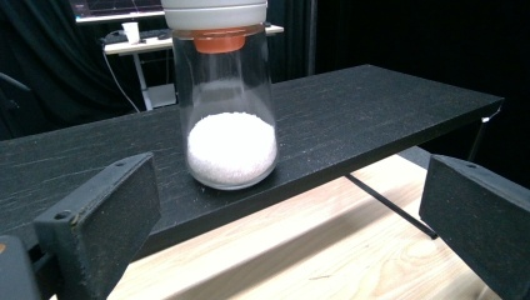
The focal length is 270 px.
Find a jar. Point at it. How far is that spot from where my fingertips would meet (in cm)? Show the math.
Where the fingertips would meet: pixel (287, 168), depth: about 11.4 cm
Jar: pixel (226, 106), depth: about 15.0 cm
Ahead = object depth - fingertip depth = 15.0 - 11.4 = 3.6 cm
Right of the fingertips: about -3.1 cm
Down from the fingertips: about -3.1 cm
Total distance = sqrt(ahead^2 + right^2 + down^2) = sqrt(3.6^2 + (-3.1)^2 + (-3.1)^2) = 5.7 cm
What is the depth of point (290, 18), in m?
2.297
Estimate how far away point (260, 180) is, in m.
0.181
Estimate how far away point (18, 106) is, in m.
1.253
